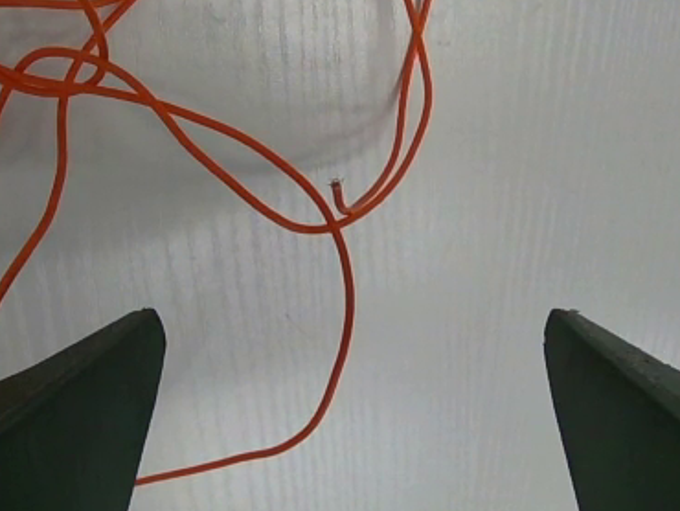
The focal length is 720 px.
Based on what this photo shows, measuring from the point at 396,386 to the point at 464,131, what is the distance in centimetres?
8.2

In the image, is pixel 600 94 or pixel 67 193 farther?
pixel 600 94

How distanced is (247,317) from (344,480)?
71 millimetres

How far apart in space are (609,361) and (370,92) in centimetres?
10.0

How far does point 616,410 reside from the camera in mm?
109

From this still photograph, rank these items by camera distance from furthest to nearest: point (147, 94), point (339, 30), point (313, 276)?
point (313, 276) > point (339, 30) > point (147, 94)

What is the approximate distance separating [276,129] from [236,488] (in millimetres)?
110

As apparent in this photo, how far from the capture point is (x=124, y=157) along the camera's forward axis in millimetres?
172

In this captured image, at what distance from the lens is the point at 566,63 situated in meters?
0.203

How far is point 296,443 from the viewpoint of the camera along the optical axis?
0.221 meters

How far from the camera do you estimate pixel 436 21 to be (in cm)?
18.5

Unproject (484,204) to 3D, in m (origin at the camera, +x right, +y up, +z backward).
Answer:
(0.043, 0.015, -0.212)

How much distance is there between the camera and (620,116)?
0.216 m

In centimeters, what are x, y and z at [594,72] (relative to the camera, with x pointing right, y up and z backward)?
(7.4, 5.3, -20.7)

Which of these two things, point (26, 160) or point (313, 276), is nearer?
point (26, 160)

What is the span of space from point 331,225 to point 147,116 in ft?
0.184

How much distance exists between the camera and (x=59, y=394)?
10.1cm

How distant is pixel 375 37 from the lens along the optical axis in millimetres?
182

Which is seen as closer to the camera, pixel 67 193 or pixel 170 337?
pixel 67 193

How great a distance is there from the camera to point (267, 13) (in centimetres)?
17.0

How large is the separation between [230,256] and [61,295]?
43 millimetres

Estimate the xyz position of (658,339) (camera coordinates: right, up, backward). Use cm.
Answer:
(11.6, -3.0, -26.0)

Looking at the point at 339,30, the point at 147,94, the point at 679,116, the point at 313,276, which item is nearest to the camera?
the point at 147,94
